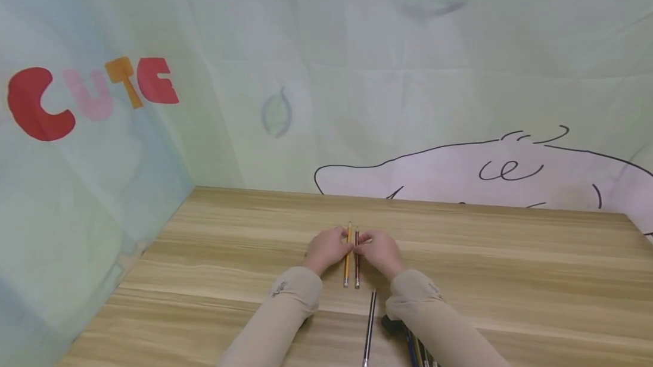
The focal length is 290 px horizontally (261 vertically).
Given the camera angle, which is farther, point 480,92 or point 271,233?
point 271,233

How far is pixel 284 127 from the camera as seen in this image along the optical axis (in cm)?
60.2

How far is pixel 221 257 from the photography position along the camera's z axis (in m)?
0.57

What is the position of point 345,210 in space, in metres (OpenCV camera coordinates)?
(0.042, 0.068, 0.669)

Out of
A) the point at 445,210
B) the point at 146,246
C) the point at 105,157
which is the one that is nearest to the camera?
the point at 105,157

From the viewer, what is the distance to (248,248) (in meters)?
0.59

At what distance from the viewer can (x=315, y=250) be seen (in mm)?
493

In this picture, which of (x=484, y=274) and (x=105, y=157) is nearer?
(x=105, y=157)

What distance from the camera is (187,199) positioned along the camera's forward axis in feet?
2.29

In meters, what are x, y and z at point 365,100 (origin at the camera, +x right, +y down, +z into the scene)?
(0.071, -0.169, 0.532)

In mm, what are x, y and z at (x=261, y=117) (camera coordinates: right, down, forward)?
(-133, -150, 591)

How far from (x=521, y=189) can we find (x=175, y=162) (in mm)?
760

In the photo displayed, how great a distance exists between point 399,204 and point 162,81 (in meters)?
0.57

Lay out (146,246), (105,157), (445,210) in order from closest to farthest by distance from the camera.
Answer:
(105,157)
(146,246)
(445,210)

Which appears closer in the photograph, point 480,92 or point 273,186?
point 480,92

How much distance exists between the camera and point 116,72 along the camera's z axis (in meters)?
0.48

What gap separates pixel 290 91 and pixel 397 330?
481 millimetres

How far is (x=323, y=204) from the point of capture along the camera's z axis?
0.69 m

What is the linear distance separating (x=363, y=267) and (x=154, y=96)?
1.813 ft

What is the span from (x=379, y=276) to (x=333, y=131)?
0.32m

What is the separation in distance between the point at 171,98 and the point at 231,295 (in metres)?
0.44

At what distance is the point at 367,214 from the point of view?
0.66 m

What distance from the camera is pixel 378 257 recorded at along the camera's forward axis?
485 mm
